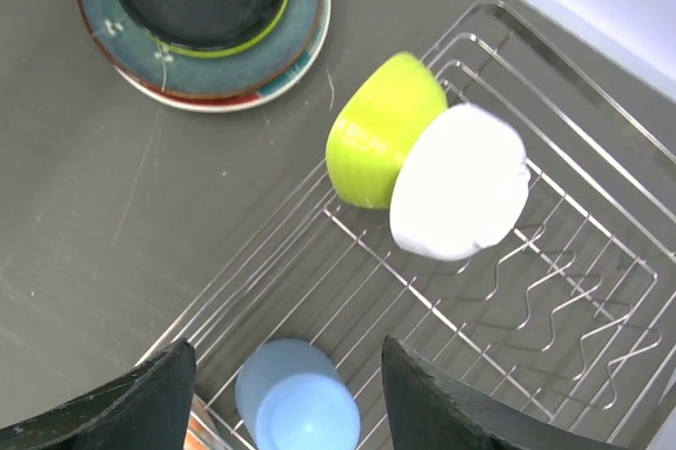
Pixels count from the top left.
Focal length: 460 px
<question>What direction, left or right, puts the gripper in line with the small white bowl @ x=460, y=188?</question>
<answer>right</answer>
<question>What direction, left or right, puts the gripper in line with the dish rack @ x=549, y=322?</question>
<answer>right</answer>
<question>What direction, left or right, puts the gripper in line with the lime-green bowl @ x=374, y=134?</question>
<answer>right</answer>
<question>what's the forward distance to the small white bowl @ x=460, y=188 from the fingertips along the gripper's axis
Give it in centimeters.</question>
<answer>about 15.1 cm</answer>
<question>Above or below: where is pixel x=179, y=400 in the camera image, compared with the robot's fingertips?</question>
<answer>below</answer>
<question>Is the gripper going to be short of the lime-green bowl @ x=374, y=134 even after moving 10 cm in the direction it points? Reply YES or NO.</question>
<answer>YES</answer>
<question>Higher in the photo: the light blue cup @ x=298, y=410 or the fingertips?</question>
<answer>the fingertips</answer>
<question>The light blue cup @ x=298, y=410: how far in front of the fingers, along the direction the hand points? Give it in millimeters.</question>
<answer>about 32 mm</answer>
